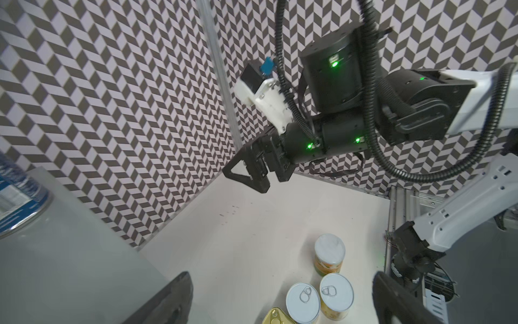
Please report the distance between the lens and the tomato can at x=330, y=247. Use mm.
460 millimeters.
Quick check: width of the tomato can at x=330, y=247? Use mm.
70 millimeters.
